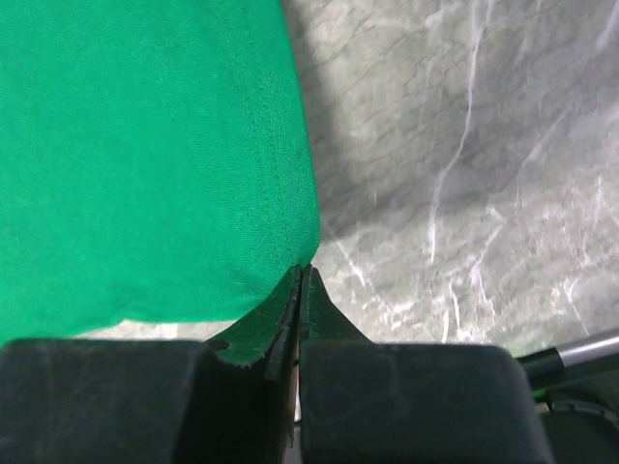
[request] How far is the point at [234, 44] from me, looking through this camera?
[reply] It's 13.8 centimetres away.
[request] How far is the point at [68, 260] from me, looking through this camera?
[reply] It's 18.7 centimetres away.
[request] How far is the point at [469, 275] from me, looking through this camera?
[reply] It's 18.3 centimetres away.
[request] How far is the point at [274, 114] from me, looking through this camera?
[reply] It's 14.7 centimetres away.
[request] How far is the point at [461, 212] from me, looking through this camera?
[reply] It's 16.8 centimetres away.
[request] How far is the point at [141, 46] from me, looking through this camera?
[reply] It's 14.0 centimetres away.
